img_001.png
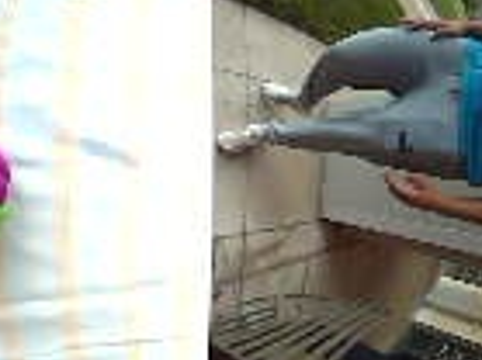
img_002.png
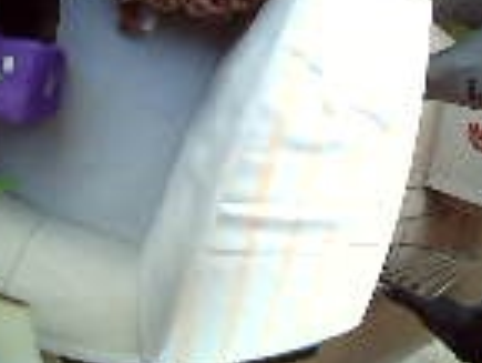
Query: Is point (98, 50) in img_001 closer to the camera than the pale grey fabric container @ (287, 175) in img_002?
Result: Yes.
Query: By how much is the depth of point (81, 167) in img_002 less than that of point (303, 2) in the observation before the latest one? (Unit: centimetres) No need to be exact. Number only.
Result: 127
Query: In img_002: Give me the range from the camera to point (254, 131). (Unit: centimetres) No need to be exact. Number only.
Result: 29
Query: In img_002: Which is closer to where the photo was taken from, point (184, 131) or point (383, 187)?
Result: point (184, 131)
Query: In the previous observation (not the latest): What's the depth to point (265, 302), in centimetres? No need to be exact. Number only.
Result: 101
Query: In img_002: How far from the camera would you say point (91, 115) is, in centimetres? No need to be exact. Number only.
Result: 22
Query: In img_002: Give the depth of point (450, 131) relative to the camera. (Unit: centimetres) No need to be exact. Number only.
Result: 139
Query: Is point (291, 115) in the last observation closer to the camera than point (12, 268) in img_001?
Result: No.
